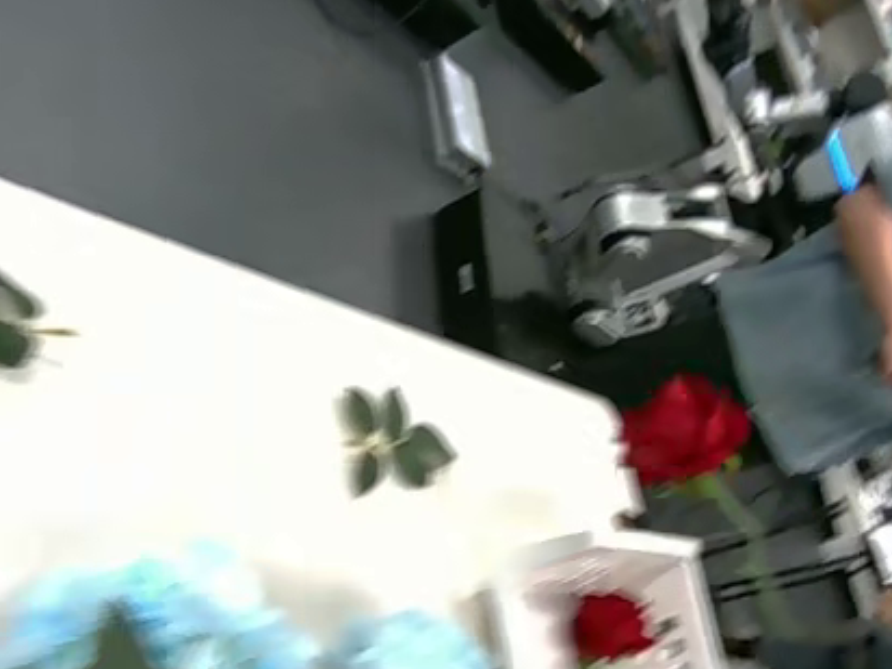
Operator: Estimate the deep-red fabric rose located at (609, 626)'s real width, not how big it looks in the image.
Options: 11.3 centimetres | 16.3 centimetres | 7.9 centimetres
Robot: 7.9 centimetres
Operator: How far back from the lens is the deep-red fabric rose located at (609, 626)?
Options: 82.3 centimetres | 159.4 centimetres
Robot: 82.3 centimetres
